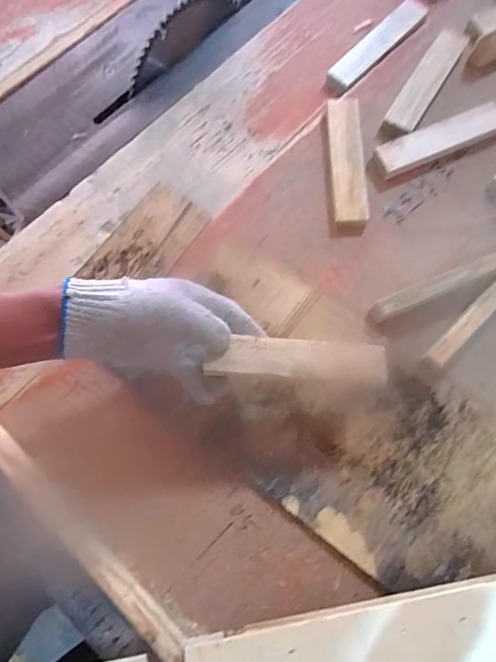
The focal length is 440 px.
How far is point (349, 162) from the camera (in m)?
0.494
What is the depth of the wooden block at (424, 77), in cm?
52.5
